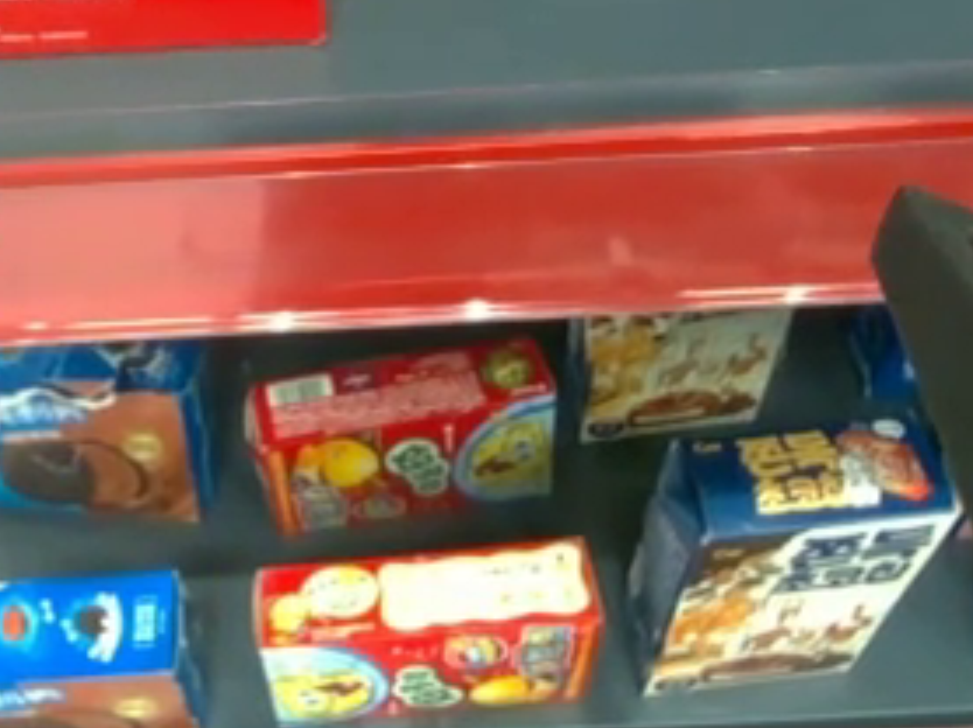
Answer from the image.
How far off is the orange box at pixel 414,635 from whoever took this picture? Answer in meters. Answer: 0.483 m from the camera.
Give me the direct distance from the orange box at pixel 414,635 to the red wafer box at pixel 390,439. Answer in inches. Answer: That's roughly 3.9 in.
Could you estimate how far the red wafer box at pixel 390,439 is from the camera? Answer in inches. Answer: 21.5 in.
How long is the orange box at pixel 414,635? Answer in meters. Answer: 0.144 m.
